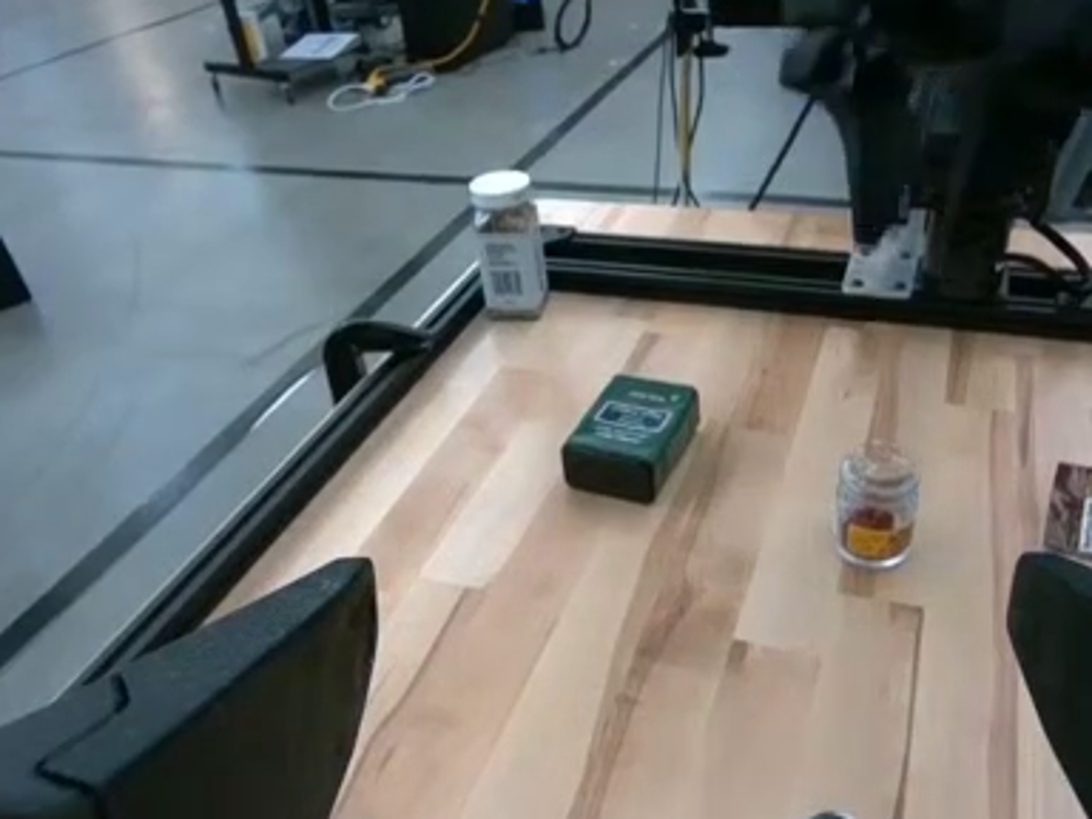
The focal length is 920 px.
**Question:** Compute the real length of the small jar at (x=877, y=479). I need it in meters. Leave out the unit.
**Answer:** 0.065

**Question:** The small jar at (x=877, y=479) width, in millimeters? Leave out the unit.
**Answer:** 39

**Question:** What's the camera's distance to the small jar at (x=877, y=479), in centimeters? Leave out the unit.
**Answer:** 45.5

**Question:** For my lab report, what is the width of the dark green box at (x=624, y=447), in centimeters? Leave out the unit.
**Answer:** 6.3

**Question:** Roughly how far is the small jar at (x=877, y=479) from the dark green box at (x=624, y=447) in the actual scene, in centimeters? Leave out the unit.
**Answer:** 14.7

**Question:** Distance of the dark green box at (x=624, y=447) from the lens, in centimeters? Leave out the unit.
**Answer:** 53.2

